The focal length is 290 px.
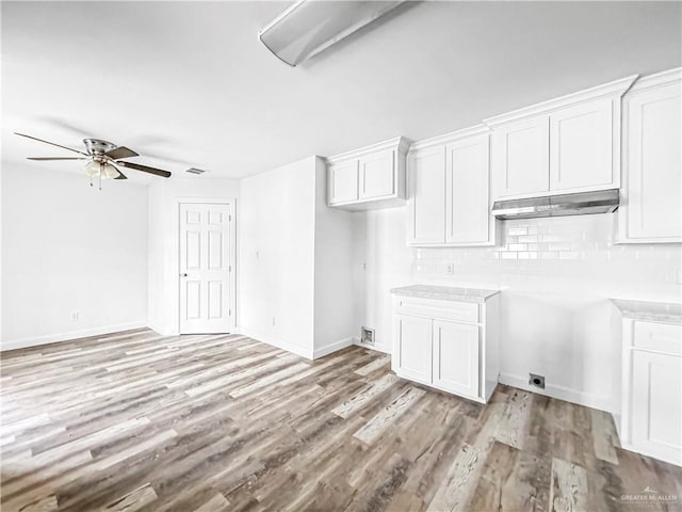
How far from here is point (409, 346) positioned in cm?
298

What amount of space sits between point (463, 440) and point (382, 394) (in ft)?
2.71

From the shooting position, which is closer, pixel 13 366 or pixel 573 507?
pixel 573 507

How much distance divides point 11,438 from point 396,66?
3.77 metres

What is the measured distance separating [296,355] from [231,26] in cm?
335

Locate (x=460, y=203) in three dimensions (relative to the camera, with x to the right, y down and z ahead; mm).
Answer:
(1211, -533, 2945)

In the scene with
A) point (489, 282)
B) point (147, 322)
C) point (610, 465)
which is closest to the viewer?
point (610, 465)

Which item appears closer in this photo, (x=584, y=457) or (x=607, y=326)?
(x=584, y=457)

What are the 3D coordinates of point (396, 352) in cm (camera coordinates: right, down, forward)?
(59, 102, 309)

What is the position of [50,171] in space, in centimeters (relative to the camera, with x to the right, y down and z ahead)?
(-426, -124, 428)

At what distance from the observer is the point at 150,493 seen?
5.34 ft

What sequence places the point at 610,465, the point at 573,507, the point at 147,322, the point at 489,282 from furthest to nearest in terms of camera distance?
the point at 147,322 > the point at 489,282 > the point at 610,465 > the point at 573,507

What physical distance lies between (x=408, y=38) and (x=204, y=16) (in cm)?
110

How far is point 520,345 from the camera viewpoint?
2.85 meters

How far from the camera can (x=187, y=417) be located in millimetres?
2379

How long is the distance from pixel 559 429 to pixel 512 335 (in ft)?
2.86

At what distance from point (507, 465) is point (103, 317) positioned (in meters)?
5.77

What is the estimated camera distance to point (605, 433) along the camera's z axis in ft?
7.02

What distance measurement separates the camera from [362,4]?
1325 millimetres

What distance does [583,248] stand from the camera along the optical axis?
2.54 meters

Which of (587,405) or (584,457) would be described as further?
(587,405)

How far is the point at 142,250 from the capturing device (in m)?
5.17

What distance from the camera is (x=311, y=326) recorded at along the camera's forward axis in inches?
144
